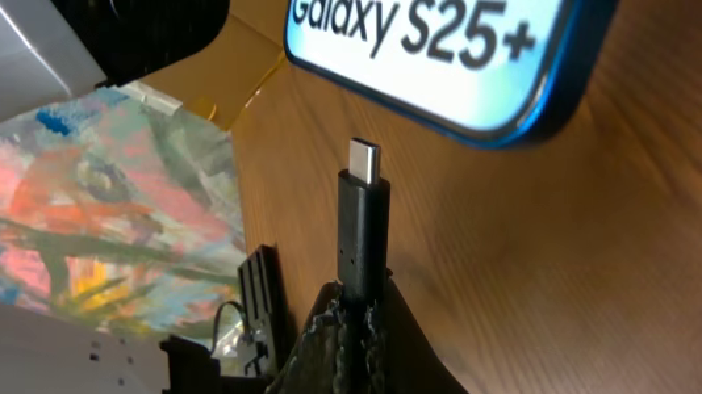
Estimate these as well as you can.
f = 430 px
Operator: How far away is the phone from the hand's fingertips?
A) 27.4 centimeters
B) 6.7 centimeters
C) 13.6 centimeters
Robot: B
